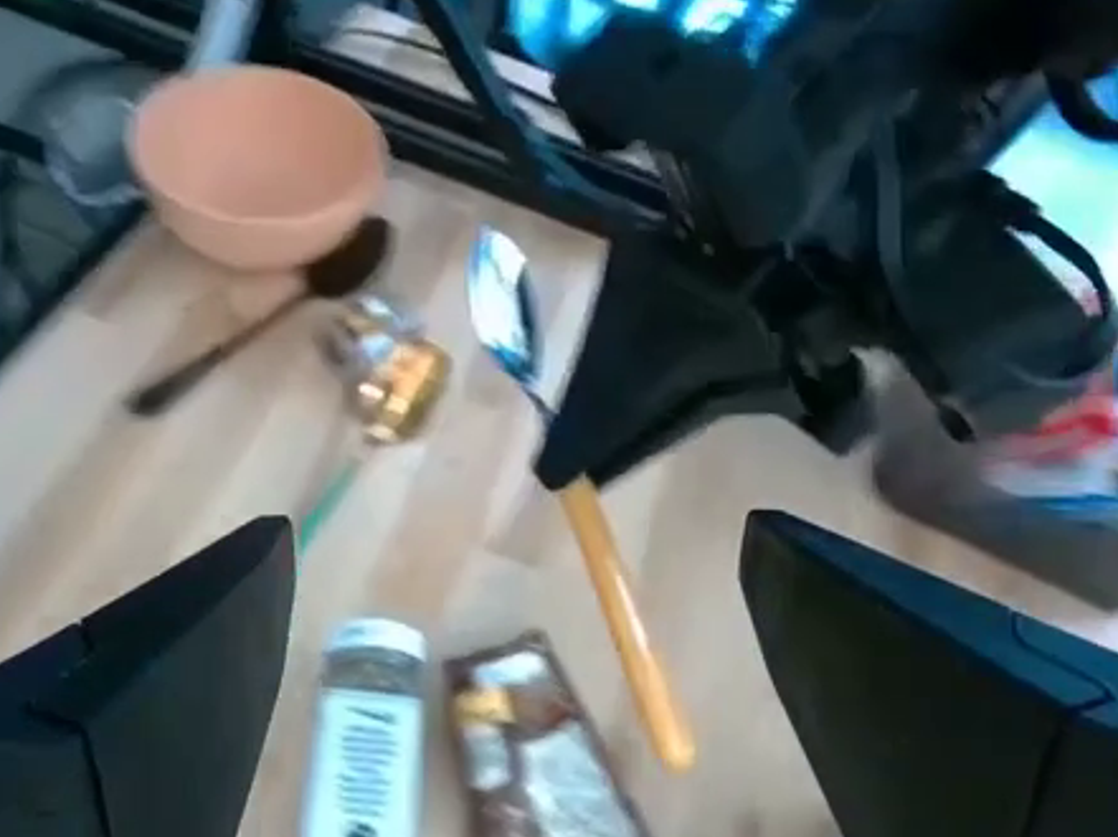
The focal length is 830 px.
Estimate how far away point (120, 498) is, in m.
0.423
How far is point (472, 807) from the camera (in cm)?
36.0
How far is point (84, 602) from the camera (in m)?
0.388
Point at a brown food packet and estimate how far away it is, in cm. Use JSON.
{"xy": [561, 830], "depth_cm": 36.3}
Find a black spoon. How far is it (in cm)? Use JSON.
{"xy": [348, 267], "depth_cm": 53.2}
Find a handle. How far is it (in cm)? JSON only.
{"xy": [579, 498], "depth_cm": 25.7}
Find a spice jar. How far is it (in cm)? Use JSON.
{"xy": [366, 777], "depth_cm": 32.7}
